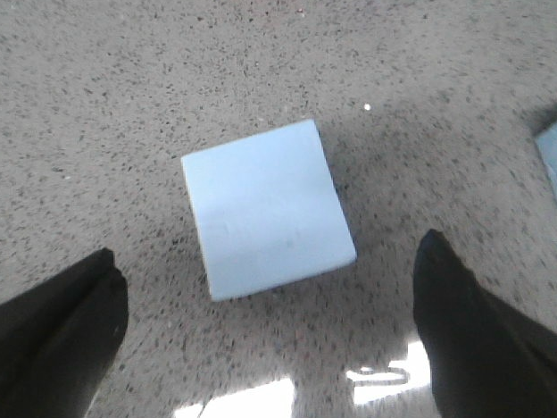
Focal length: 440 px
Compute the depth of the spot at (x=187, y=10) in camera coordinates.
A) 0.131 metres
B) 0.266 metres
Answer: B)
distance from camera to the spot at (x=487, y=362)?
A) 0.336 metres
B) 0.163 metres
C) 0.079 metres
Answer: C)
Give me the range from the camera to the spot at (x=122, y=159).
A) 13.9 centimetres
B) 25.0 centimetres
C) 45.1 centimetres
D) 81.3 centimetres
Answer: B)
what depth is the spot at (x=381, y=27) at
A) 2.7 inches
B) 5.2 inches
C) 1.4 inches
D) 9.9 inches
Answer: D)
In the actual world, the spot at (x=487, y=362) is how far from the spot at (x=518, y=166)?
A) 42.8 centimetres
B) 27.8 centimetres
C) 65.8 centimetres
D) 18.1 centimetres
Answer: D)
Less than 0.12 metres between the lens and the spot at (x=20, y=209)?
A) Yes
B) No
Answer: B)
